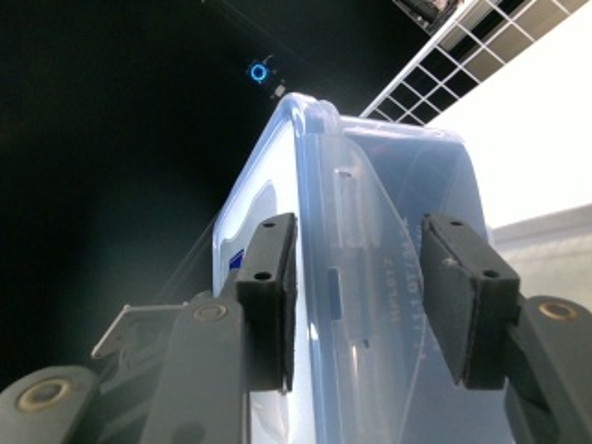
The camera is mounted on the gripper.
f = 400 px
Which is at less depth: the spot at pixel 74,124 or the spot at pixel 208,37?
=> The spot at pixel 74,124.
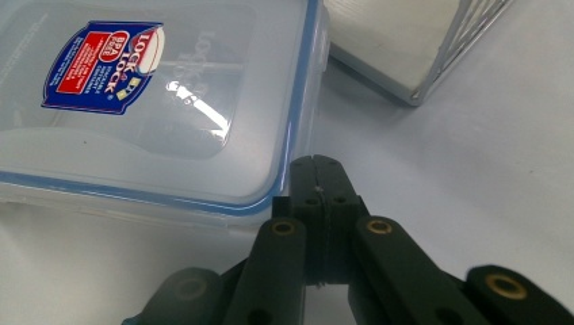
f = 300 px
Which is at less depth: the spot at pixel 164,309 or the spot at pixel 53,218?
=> The spot at pixel 164,309.
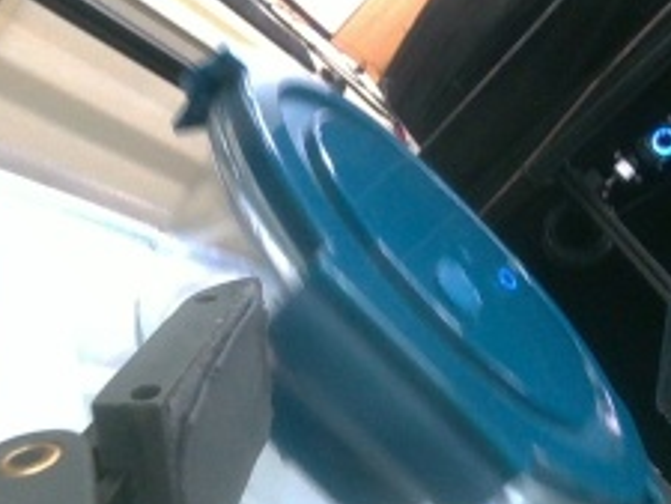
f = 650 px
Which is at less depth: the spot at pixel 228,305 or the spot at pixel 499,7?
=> The spot at pixel 228,305.
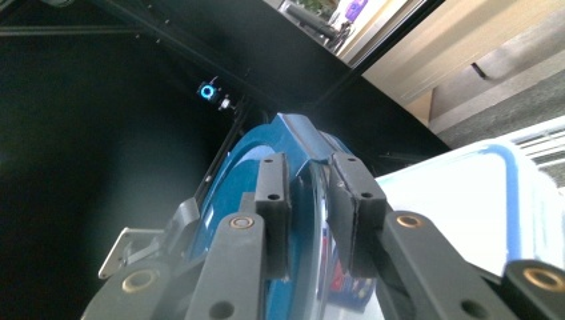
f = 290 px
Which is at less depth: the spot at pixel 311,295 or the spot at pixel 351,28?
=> The spot at pixel 311,295.
